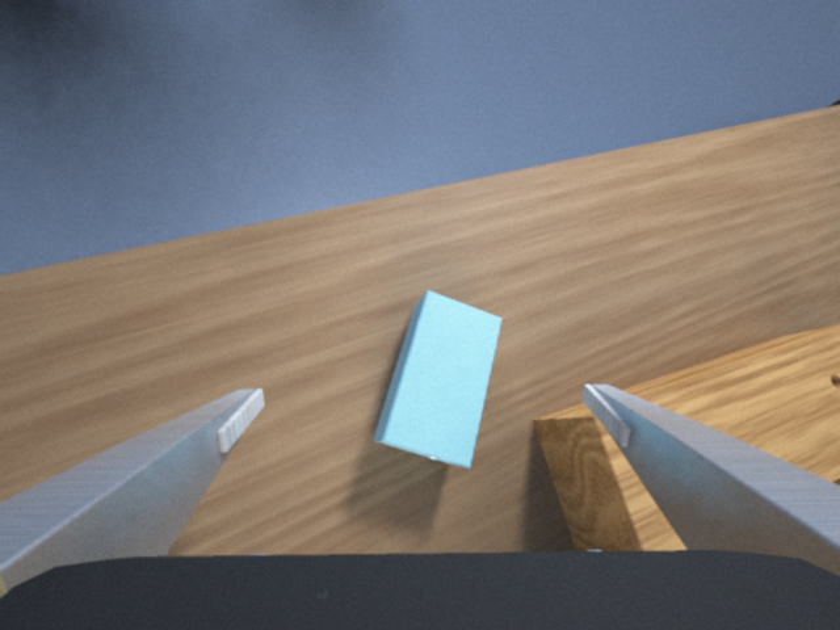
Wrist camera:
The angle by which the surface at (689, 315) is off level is 0 degrees.
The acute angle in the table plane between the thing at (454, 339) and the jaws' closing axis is 73 degrees.
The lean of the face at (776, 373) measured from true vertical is 90 degrees.
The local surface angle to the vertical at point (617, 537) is 0 degrees.
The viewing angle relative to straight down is 23 degrees.
